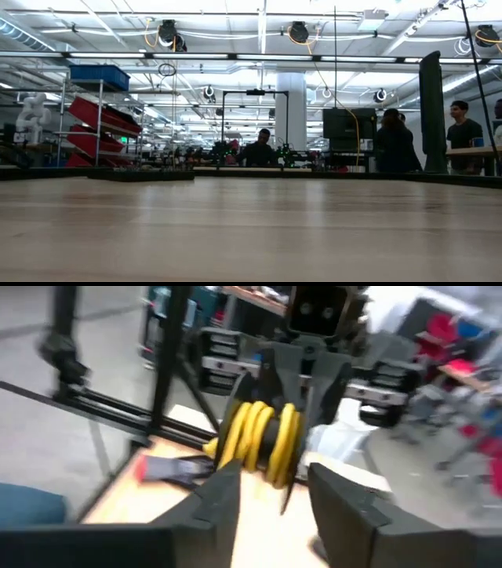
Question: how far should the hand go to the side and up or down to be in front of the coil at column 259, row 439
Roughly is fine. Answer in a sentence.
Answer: The alignment correction needed for the coil at column 259, row 439 in the gripper frame is 7 millimetres to the left and 11 millimetres up.

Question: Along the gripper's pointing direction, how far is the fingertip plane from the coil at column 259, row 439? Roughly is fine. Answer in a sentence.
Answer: For the fingertips to be even with the coil at column 259, row 439, the arm must advance 10 millimetres.

